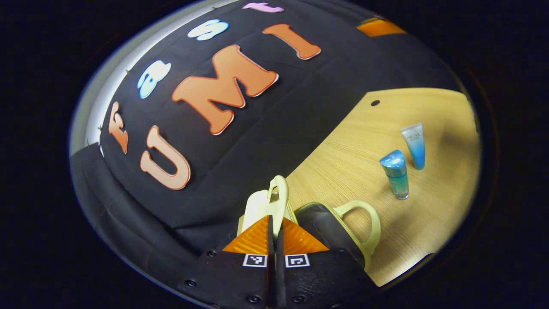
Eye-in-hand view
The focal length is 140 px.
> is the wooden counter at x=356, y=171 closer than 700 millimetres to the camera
yes
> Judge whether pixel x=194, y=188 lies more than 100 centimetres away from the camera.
no
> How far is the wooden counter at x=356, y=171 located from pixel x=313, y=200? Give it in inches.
Around 7.5 inches.
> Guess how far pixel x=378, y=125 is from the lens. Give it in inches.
It's roughly 16.8 inches from the lens.
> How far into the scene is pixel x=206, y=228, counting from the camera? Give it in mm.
Approximately 714 millimetres.
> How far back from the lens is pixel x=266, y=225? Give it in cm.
It's about 11.6 centimetres away.
